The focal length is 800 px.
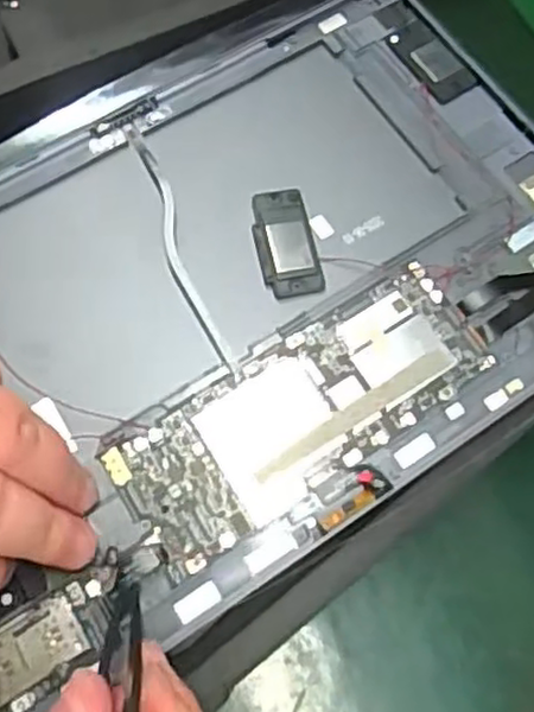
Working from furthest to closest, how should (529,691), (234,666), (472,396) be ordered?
1. (529,691)
2. (472,396)
3. (234,666)

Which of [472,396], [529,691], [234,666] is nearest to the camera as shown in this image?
[234,666]

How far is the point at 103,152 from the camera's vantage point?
0.292 meters

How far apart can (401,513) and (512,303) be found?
0.262ft

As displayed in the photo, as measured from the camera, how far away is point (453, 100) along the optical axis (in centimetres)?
30.0

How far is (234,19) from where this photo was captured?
312mm

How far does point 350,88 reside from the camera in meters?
0.304

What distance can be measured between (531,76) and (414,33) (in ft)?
0.386

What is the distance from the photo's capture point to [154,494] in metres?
0.257

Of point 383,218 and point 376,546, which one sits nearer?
point 376,546

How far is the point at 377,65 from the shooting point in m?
0.307

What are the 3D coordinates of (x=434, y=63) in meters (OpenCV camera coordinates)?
(0.066, -0.115, 0.306)

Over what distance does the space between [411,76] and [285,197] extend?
75mm

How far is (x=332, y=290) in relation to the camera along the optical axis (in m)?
0.279

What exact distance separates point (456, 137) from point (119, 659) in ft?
0.686

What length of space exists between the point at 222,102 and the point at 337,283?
85 mm

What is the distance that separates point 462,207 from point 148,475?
0.144m

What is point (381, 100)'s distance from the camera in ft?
0.994

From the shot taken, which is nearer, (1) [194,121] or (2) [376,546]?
(2) [376,546]

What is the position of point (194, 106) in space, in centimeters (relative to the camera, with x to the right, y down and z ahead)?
(-2.8, -9.6, 29.8)

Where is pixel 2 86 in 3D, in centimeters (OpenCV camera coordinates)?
(-10.8, -10.9, 31.2)

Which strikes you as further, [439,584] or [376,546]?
[439,584]

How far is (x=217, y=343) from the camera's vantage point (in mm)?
273
